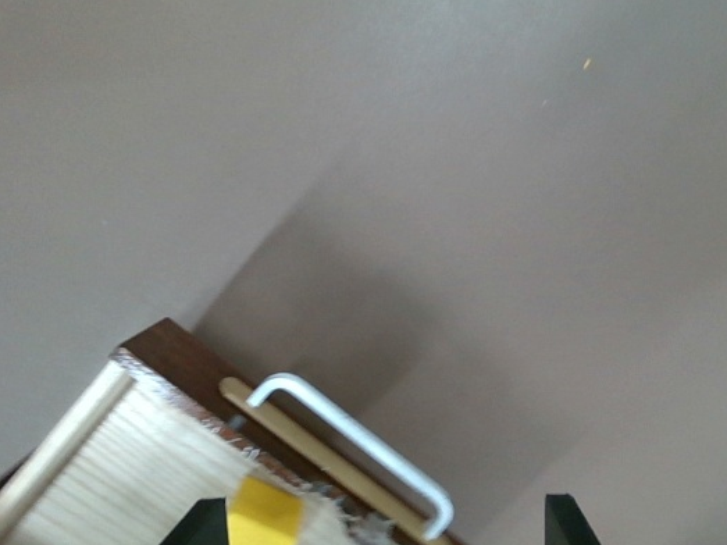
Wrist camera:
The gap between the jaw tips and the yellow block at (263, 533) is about 22.6 cm.
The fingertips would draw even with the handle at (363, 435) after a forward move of 19.8 cm.
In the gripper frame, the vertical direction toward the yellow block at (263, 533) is down.
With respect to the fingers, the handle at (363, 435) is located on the left.
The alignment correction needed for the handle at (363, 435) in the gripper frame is 2.8 cm to the left and 4.8 cm down.
